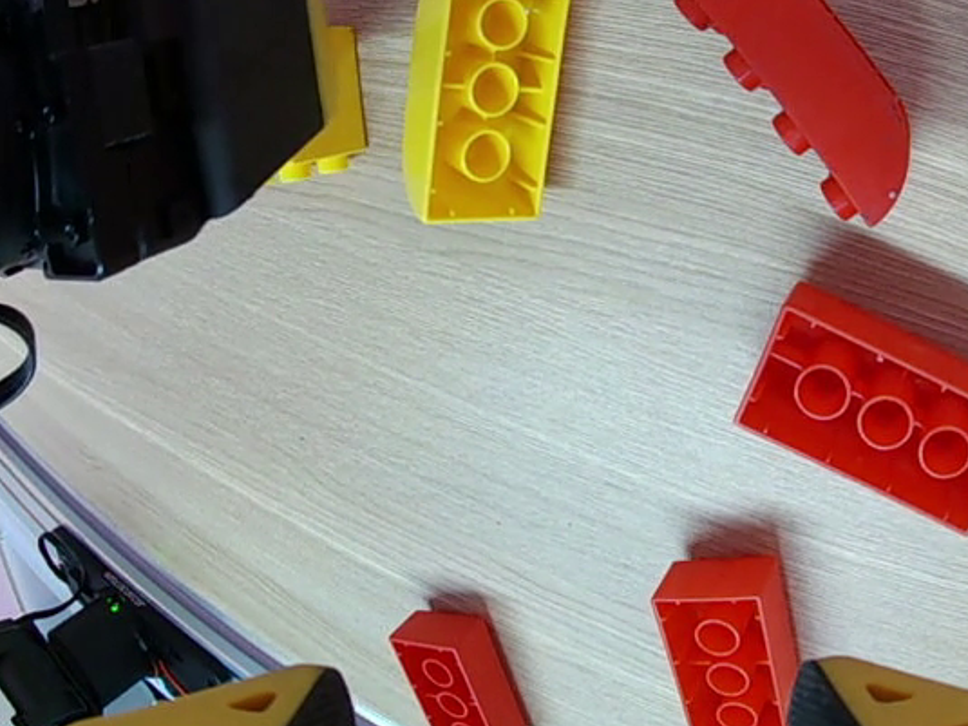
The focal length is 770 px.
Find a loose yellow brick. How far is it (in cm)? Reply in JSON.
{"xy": [484, 84], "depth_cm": 17.2}
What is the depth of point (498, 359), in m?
0.222
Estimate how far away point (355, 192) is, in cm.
22.7
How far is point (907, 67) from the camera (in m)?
0.149
